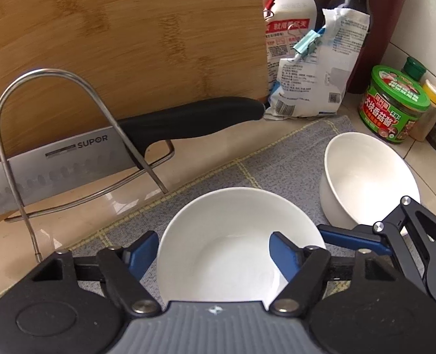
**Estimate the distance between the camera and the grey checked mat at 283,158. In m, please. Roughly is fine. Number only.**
0.25

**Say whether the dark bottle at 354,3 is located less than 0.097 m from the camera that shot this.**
no

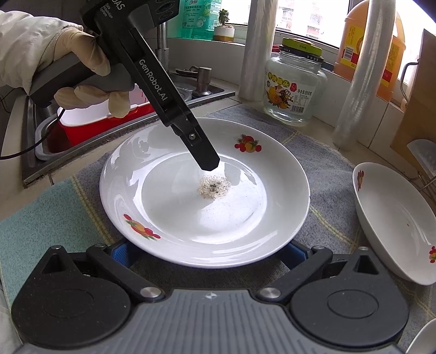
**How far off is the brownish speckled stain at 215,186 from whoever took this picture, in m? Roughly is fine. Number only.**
0.18

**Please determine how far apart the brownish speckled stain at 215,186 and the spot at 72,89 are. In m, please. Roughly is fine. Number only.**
0.17

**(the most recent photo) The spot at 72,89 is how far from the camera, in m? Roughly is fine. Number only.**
0.15

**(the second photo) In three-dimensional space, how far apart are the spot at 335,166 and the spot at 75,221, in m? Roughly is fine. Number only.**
0.31

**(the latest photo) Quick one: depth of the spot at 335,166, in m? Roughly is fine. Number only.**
0.25

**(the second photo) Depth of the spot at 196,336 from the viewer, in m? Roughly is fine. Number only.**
0.04

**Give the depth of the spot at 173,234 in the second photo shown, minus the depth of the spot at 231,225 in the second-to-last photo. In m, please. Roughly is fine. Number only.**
-0.04

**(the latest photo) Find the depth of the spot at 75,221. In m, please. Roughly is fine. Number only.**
0.15

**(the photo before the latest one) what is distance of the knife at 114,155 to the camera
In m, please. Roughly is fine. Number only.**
0.17

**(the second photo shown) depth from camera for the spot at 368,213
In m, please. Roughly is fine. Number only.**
0.19

